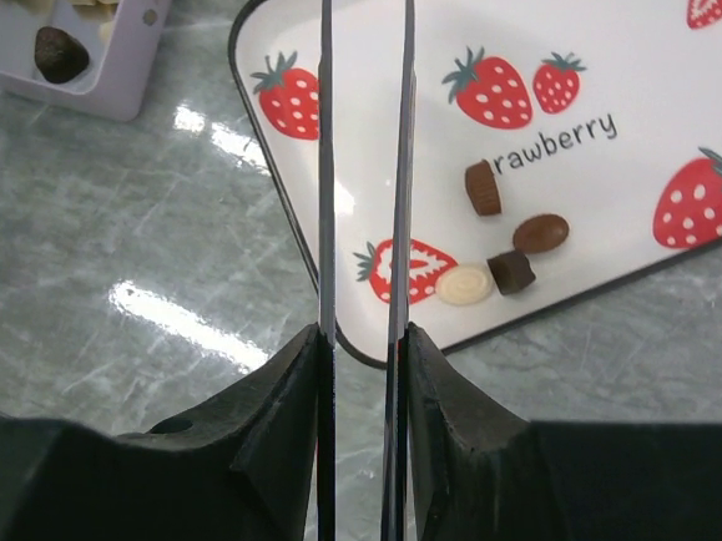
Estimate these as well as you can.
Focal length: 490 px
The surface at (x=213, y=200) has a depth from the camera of 34.1 cm.
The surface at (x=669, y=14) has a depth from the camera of 32.9 cm.
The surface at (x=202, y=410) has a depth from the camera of 8.5 cm.
